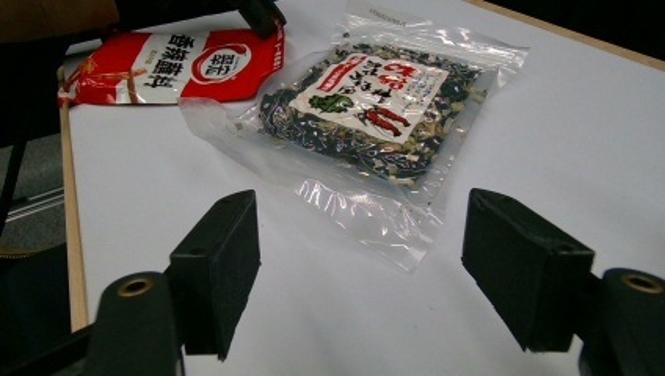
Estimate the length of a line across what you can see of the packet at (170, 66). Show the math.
Physical size ≈ 20.5 cm
Opposite edges: (75, 70), (282, 63)
Apparent size = √((282 - 75)² + (70 - 63)²) = 207 px
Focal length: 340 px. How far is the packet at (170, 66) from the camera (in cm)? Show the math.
Depth = focal length × physical size / apparent size = 340 × 20.5 / 207 = 33.7 cm
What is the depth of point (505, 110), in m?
0.290
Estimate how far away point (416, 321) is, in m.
0.168
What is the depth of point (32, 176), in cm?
124.4
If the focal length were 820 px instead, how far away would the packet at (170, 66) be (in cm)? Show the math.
Depth = focal length × physical size / apparent size = 820 × 20.5 / 207 = 81.2 cm
